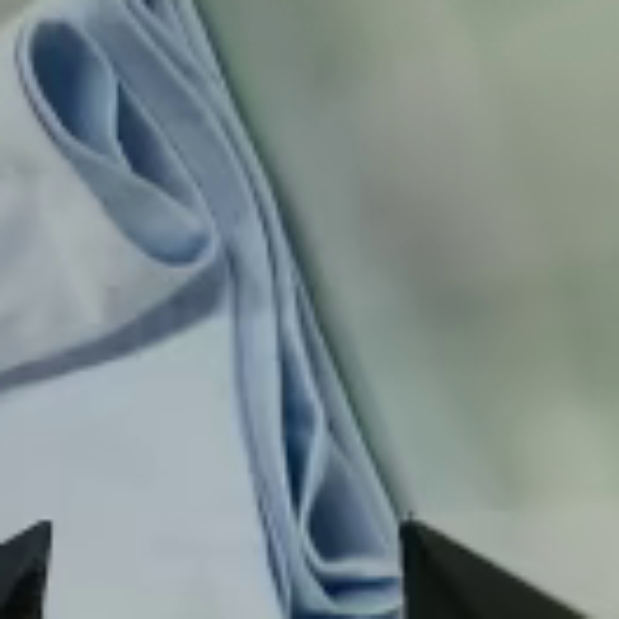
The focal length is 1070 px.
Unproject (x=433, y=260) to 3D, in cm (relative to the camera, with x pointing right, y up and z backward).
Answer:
(2.1, 0.8, -18.7)

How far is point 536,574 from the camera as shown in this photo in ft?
0.628

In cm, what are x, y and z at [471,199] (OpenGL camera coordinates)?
(2.6, 1.8, -18.0)

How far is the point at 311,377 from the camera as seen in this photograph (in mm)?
202

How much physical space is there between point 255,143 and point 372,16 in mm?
32

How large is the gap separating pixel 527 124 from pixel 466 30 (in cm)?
1.8

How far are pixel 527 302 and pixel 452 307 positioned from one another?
0.013 metres

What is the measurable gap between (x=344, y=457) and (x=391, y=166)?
55mm

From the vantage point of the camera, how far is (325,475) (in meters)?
0.204

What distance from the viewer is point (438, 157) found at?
0.182 m

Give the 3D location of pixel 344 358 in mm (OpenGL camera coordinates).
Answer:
(6, -9, -202)

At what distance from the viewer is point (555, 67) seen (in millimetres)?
168

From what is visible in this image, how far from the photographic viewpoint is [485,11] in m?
0.172

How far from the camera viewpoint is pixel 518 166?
0.574 ft

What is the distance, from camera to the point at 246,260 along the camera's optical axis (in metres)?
0.200

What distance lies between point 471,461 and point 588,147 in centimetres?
5.8

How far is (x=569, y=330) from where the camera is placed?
0.581 ft
